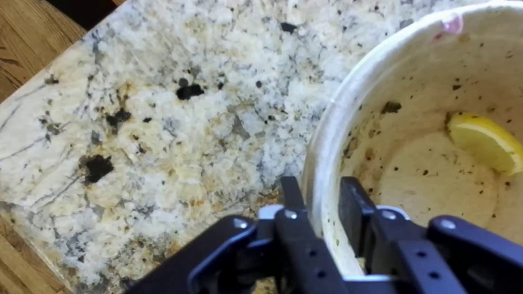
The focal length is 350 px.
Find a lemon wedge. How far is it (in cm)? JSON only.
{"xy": [487, 143], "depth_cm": 21.1}
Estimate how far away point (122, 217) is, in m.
0.234
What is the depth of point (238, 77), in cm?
23.0
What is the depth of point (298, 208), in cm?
13.5
